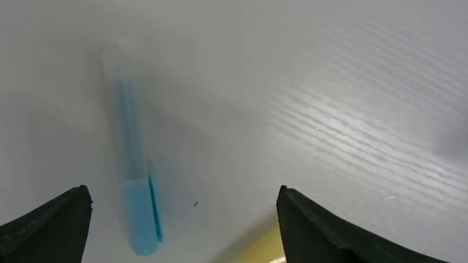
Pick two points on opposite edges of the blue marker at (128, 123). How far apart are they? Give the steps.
Actual size ≈ 12.2 cm
Edge pixels: (116, 44), (148, 253)
Size in the image = √((148 - 116)² + (253 - 44)²) = 211 px
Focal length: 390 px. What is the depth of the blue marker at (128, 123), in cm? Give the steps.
Distance from the camera = focal length × actual size / size in the image = 390 × 12.2 / 211 = 22.5 cm
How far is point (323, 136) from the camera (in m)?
0.22
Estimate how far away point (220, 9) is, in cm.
21.7
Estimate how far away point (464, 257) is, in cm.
22.3
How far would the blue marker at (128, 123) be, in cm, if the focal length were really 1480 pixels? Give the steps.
Distance from the camera = focal length × actual size / size in the image = 1480 × 12.2 / 211 = 85.6 cm
